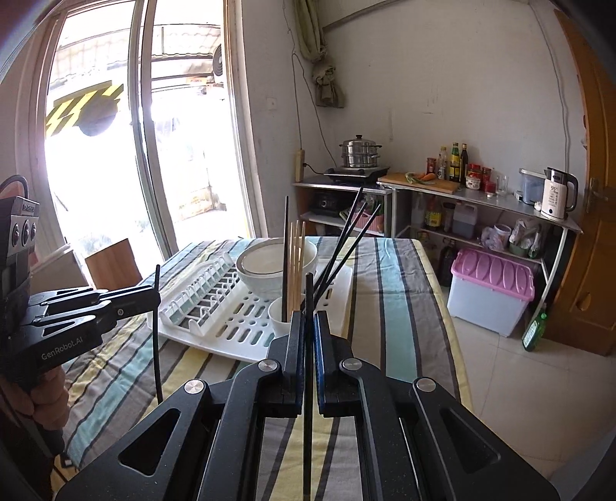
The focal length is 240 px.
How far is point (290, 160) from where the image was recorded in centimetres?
157.6

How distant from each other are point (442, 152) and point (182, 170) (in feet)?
7.85

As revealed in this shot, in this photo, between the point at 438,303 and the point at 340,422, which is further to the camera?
the point at 438,303

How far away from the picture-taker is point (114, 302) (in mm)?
128

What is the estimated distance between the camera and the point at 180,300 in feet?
1.42

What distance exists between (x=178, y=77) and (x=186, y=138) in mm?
1078

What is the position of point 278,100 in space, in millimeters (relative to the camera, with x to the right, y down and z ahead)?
(-185, -1072, 1347)

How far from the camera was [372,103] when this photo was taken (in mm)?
1451

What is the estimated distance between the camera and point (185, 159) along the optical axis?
7.035ft

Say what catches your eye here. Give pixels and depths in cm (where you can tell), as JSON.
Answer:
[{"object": "pink-lidded bin", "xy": [493, 289], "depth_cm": 93.4}, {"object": "cup", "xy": [281, 316]}]

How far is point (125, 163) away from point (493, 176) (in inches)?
85.90

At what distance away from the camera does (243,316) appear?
40.8 cm

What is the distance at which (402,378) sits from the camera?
267 mm

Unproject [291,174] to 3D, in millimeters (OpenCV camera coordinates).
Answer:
(-106, -599, 1622)

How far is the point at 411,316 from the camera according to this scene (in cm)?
36.9

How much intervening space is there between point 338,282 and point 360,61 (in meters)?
1.80

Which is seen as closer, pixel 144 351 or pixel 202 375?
pixel 202 375

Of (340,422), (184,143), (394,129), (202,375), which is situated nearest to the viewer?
(340,422)
